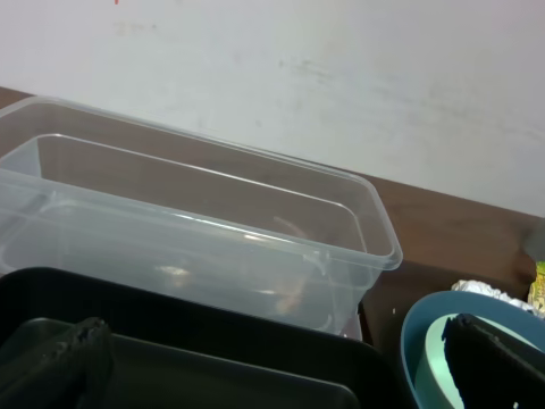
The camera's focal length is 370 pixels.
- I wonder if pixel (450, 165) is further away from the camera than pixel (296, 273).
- Yes
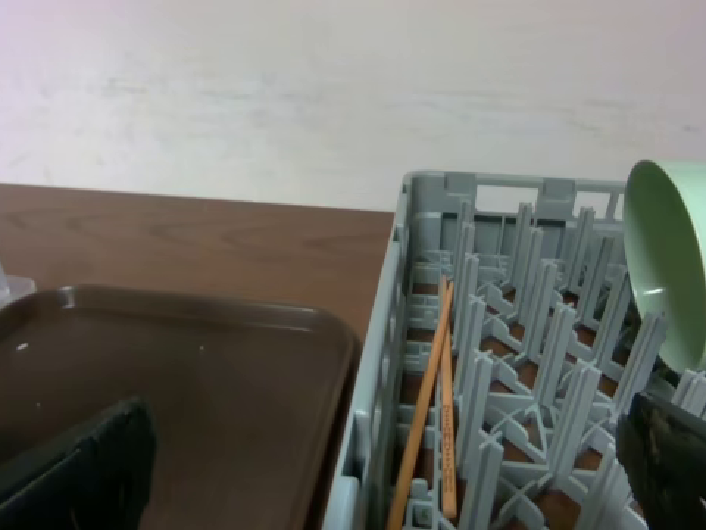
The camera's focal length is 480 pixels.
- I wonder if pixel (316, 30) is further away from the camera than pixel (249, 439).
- Yes
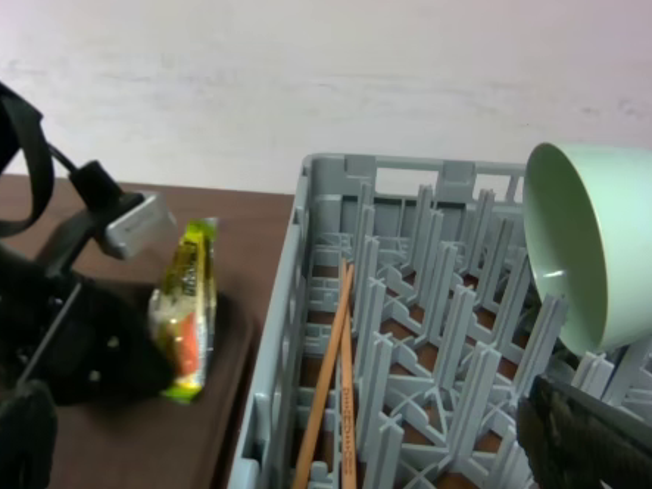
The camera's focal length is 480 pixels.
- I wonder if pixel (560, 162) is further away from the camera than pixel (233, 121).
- No
